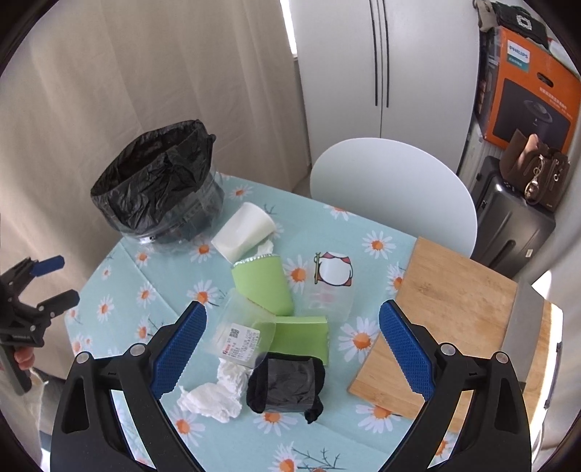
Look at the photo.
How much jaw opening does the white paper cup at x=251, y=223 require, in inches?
It's about 3.5 inches across.
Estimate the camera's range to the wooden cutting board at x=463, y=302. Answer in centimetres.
Estimated at 23.4 centimetres.
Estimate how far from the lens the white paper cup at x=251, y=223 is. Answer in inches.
13.1 inches or so.
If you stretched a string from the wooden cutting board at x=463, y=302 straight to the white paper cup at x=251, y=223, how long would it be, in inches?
Best guess: 13.1 inches.
